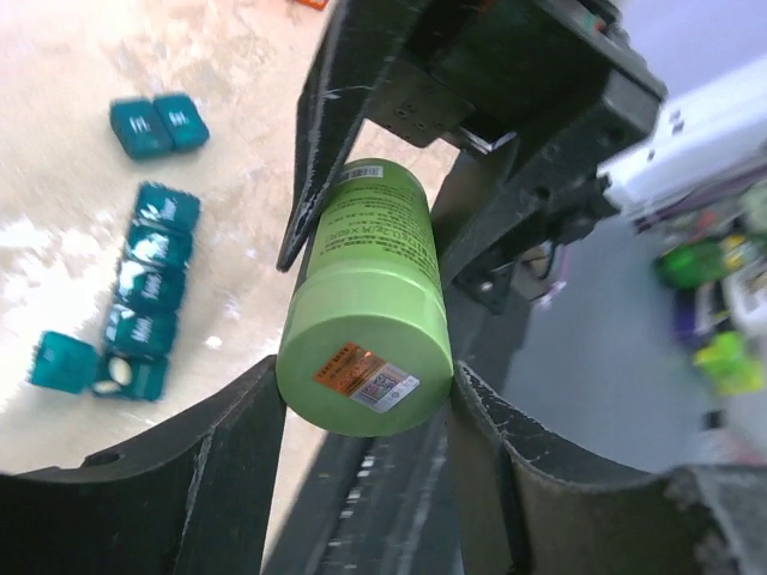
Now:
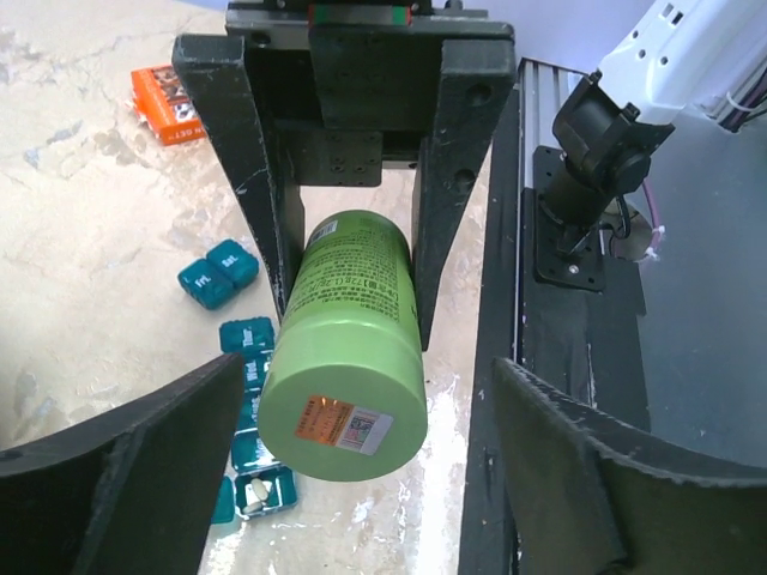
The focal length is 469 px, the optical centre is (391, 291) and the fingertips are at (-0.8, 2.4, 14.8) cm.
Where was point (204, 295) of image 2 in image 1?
[134, 140]
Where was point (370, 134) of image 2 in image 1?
[465, 104]
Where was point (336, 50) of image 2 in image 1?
[515, 18]
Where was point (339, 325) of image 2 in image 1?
[405, 282]
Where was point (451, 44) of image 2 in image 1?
[617, 77]
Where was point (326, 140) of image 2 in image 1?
[418, 85]
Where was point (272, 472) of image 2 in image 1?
[140, 358]
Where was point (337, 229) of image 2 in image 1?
[384, 176]
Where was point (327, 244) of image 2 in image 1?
[376, 189]
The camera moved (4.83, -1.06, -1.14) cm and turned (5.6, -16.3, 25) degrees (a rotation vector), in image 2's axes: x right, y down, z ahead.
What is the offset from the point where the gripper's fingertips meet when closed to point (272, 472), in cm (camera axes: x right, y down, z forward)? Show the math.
In image 1: (140, 358)
Lens distortion: small
With the camera's turn undone = (140, 358) rotated by (-5.6, 16.3, -25) degrees = (341, 463)
Disparity in x = 341 − 272 = 69 px
Pixels from centre = 341 − 391 = -50 px
Depth = (focal length × move right − pixels from centre × move ahead) ÷ disparity = (469 × 4.83 − (-50) × (-1.14)) ÷ 69 = (2265.27 − 57) ÷ 69 = 2208.27 ÷ 69 = 32.0 cm
Right of the camera ≈ -8.2 cm
Down from the camera ≈ 12.5 cm
From the fingertips = (right, down, depth) − fingertips = (-8.2, 12.5, 32.0) − (-0.8, 2.4, 14.8) = (-7.4, 10.1, 17.2) cm
Between the fingers? no
